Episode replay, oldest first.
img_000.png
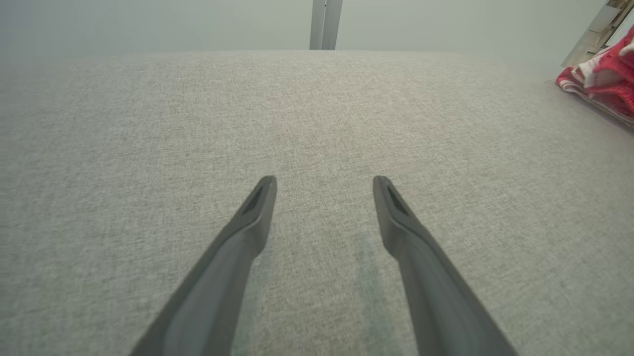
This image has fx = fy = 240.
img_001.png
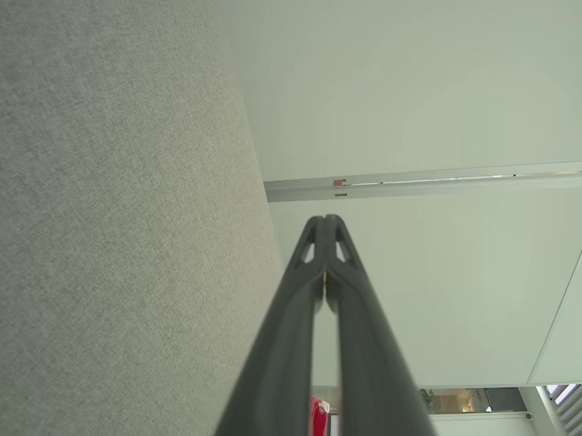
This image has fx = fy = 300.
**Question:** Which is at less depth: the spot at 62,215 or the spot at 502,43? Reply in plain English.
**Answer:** the spot at 62,215

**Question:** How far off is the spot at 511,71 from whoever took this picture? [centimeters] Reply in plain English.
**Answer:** Depth: 56.7 centimeters.

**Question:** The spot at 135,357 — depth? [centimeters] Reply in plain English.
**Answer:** Estimated at 20.7 centimeters.

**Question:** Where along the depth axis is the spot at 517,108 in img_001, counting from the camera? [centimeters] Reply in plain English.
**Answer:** I'd estimate 60.3 centimeters.

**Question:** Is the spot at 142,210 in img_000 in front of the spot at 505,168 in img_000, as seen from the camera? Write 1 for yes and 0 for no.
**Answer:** 1

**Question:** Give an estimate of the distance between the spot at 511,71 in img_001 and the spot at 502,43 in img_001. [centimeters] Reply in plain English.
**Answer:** 6.2 centimeters or so.

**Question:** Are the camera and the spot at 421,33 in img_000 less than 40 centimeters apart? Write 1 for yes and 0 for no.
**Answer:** 0

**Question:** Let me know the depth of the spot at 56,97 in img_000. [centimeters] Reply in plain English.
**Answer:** Its depth is about 17.7 centimeters.

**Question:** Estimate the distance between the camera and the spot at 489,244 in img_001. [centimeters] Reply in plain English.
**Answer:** About 80.9 centimeters from the camera.

